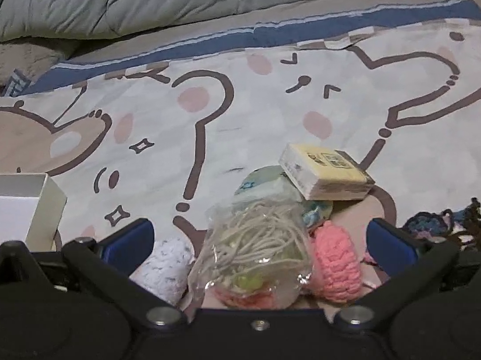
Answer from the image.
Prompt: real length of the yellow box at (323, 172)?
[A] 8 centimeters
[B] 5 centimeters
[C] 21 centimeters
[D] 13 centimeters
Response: [A] 8 centimeters

